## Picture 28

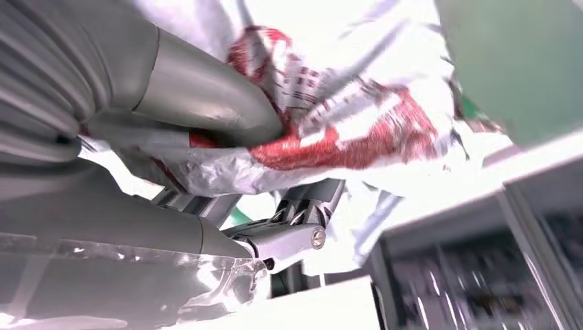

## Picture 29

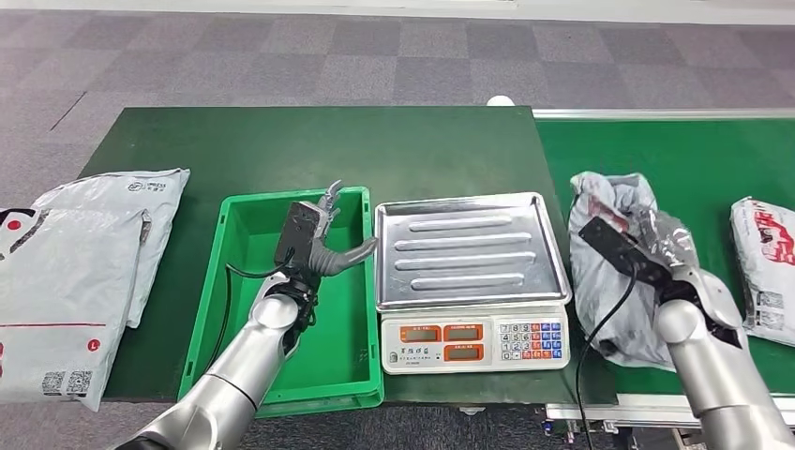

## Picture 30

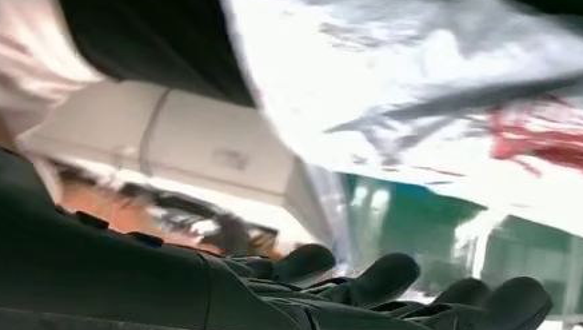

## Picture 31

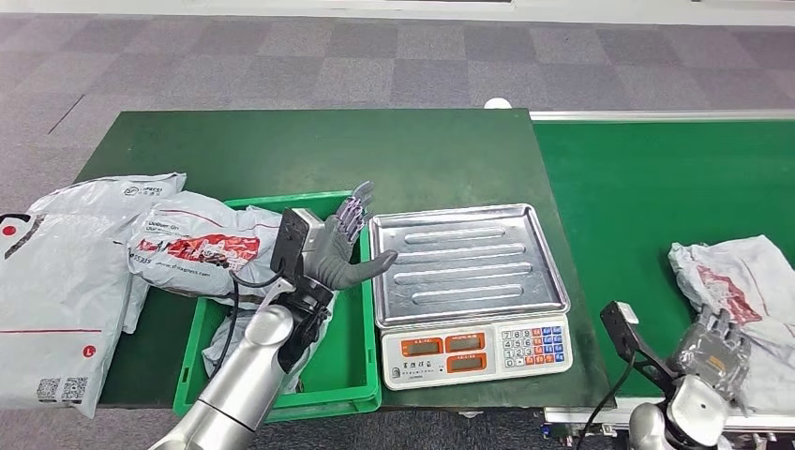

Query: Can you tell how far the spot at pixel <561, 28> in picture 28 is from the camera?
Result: Its depth is about 27.2 centimeters.
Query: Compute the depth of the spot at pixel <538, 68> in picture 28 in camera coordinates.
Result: Its depth is about 31.2 centimeters.
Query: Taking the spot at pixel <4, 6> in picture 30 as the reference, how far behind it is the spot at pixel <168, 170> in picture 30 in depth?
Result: Looks like 37.2 centimeters.
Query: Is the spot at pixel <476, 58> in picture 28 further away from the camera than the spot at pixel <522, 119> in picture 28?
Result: no
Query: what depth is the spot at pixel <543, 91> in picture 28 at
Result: Its depth is about 34.5 centimeters.
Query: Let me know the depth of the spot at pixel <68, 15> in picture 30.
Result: About 82.1 centimeters.
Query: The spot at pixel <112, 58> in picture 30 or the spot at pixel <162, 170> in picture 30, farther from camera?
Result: Probably the spot at pixel <162, 170> in picture 30.
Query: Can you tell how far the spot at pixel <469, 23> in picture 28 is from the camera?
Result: It's roughly 25.9 centimeters from the lens.
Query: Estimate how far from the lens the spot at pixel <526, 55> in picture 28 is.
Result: Looks like 29.6 centimeters.
